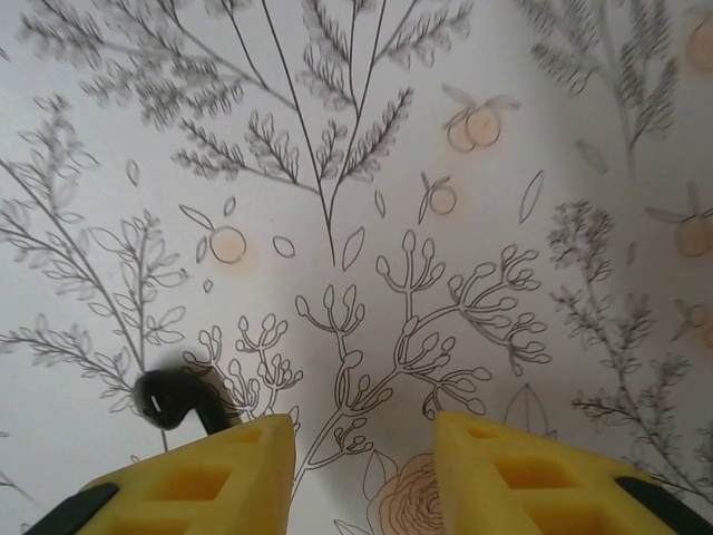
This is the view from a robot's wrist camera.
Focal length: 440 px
Lining my fingers up with the black earbud takes a sideways move of 5 centimetres left.
From the viewpoint of this photo, the black earbud is 11 centimetres away.
